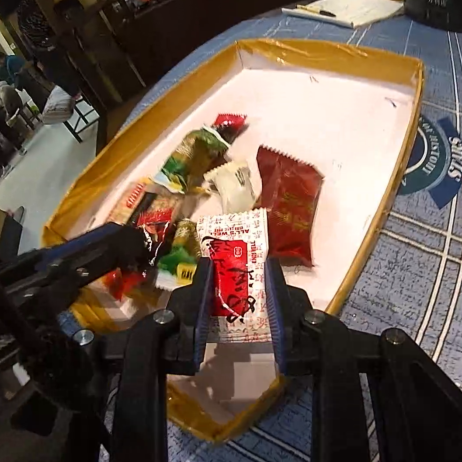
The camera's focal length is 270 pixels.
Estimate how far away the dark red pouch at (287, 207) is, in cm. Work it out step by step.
Actual span ≈ 3.4 cm
Edges: (256, 203), (315, 211)
Span in the image = √((315 - 256)² + (211 - 203)²) = 60 px
Distance = focal length · actual span / span in the image = 270 · 3.4 / 60 = 15.3 cm
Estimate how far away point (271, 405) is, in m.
0.11
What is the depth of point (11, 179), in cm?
249.0
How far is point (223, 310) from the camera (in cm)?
11.2
